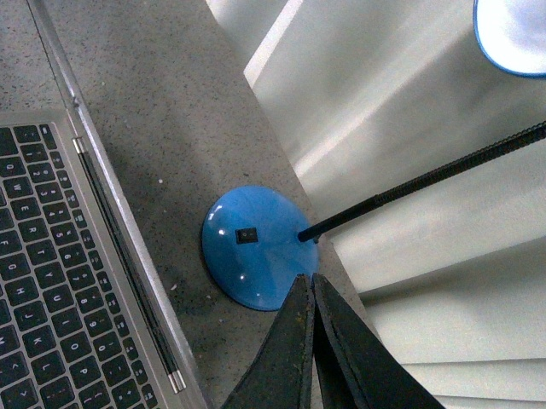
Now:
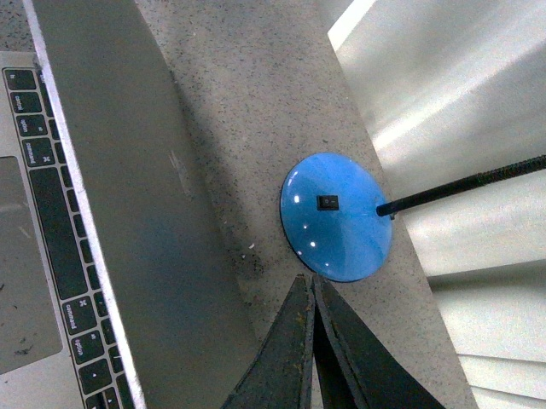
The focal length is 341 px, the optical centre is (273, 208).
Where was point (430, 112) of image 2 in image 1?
[337, 140]
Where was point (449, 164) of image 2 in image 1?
[362, 185]
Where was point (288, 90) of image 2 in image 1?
[205, 129]
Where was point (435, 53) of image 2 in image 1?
[340, 84]
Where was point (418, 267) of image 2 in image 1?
[349, 285]
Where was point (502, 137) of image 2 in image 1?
[401, 158]
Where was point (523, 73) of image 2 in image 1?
[404, 102]
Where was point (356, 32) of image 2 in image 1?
[266, 70]
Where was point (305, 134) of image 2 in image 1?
[225, 169]
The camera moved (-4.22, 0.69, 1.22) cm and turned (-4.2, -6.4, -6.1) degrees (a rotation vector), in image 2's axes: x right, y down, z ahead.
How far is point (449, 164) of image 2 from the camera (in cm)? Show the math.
Match in image 1: (362, 185)
Lens distortion: small
Corrected for the turn = (362, 185) rotated by (4.2, 6.4, 6.1) degrees = (408, 171)
Disparity in x = 408 − 449 = -41 px
Pixels from centre = 408 − 273 = 135 px
Depth = (focal length × move right − pixels from centre × move ahead) / disparity = (341 × (-4.22) − 135 × 1.22) / (-41) = (-1439.02 − 164.7) / (-41) = -1603.72 / (-41) = 39.1 cm
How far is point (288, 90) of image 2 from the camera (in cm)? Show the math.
Match in image 1: (205, 129)
Lens distortion: small
Corrected for the turn = (205, 129) rotated by (4.2, 6.4, 6.1) degrees = (253, 99)
Disparity in x = 253 − 288 = -35 px
Pixels from centre = 253 − 273 = -20 px
Depth = (focal length × move right − pixels from centre × move ahead) / disparity = (341 × (-4.22) − (-20) × 1.22) / (-35) = (-1439.02 − (-24.4)) / (-35) = -1414.62 / (-35) = 40.4 cm
